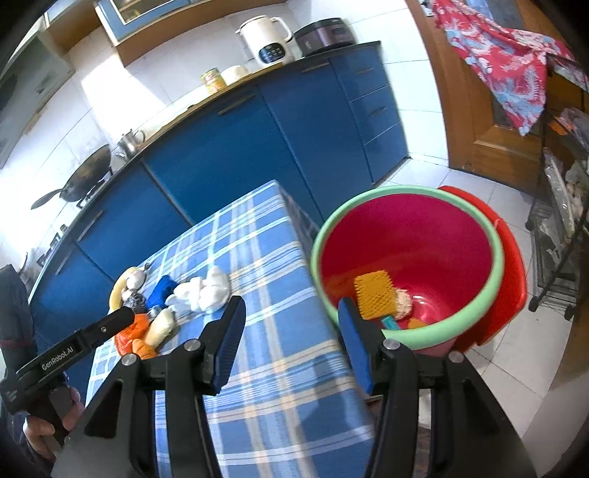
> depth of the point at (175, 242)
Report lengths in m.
0.499 metres.
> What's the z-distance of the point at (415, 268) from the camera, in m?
0.386 metres.
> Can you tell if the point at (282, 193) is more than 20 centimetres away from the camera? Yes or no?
Yes.
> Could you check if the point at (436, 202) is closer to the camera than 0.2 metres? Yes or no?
No.
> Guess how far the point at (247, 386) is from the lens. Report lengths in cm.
18.4 centimetres.
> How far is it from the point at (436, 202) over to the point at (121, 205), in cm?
82.8 centimetres.
